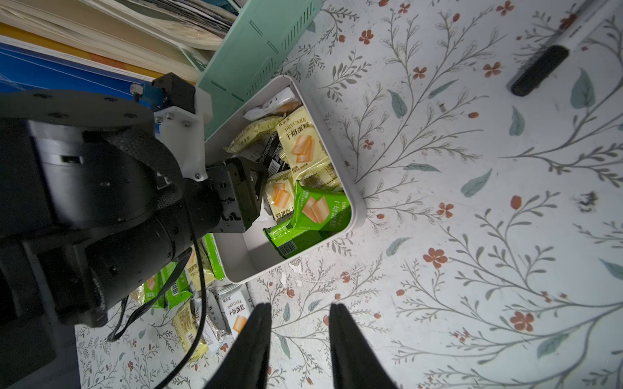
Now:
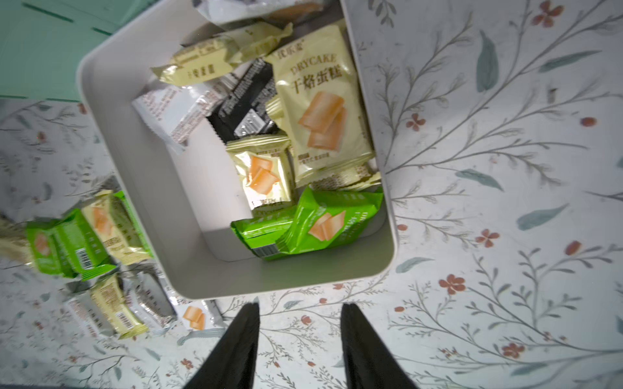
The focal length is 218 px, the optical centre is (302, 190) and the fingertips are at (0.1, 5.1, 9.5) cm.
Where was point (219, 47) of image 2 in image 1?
[251, 127]
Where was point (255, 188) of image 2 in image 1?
[277, 204]
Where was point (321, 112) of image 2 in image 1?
[301, 144]
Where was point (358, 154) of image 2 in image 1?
[322, 158]
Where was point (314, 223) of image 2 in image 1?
[304, 204]
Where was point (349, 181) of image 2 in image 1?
[326, 181]
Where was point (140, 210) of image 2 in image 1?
[215, 237]
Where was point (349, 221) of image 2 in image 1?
[334, 209]
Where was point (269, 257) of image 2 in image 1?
[289, 254]
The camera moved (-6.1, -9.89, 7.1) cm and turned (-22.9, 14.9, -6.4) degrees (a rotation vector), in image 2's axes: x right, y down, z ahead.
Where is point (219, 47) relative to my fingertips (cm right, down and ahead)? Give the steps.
Match in image 1: (251, 127)
Lens distortion: small
Corrected for the turn = (251, 127) rotated by (22.9, -14.9, 6.4) degrees = (178, -15)
Parallax in y = -15 - 47 = -62 px
Pixels from centre = -15 - 190 = -205 px
Depth = (focal length * move down - pixels from centre * move ahead) / parallax = (218 * (-9.89) - (-205) * 7.1) / (-62) = (-2156.02 - (-1455.5)) / (-62) = -700.52 / (-62) = 11.3 cm
Right of the camera: about -4.3 cm
Down from the camera: about -6.9 cm
From the fingertips = (right, down, depth) - fingertips = (-4.3, -6.9, 11.3) - (0.1, 5.1, 9.5) = (-4.4, -12.0, 1.8) cm
Would the fingertips close on that exact spot? no
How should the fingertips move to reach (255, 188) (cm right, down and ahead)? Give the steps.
Match in image 1: (277, 204)
Lens distortion: small
Corrected for the turn = (277, 204) rotated by (22.9, -14.9, 6.4) degrees = (216, 104)
Parallax in y = 104 - 188 = -84 px
Pixels from centre = 104 - 190 = -86 px
Depth = (focal length * move down - pixels from centre * move ahead) / parallax = (218 * (-9.89) - (-86) * 7.1) / (-84) = (-2156.02 - (-610.6)) / (-84) = -1545.42 / (-84) = 18.4 cm
Right of the camera = (x - centre x) * depth / focal length = (255 - 302) * 18.4 / 218 = -4.0 cm
Down from the camera = (y - centre y) * depth / focal length = (188 - 190) * 18.4 / 218 = -0.2 cm
From the fingertips = (right, down, depth) - fingertips = (-4.0, -0.2, 18.4) - (0.1, 5.1, 9.5) = (-4.1, -5.3, 8.9) cm
Would the fingertips close on that exact spot? no
